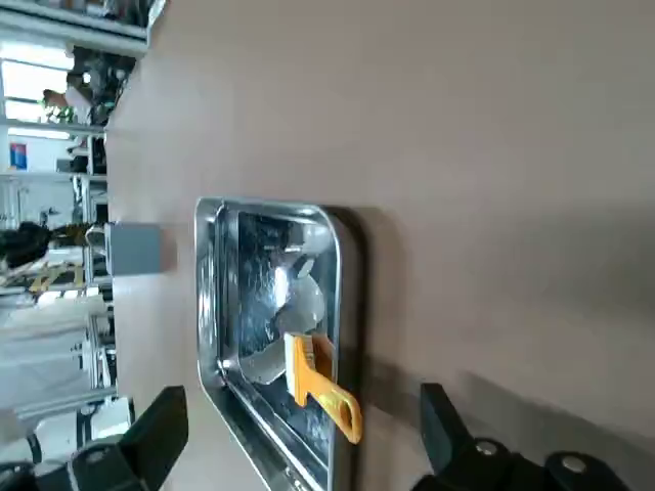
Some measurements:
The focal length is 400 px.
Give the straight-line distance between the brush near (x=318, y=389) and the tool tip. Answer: 0.062 metres in a straight line.
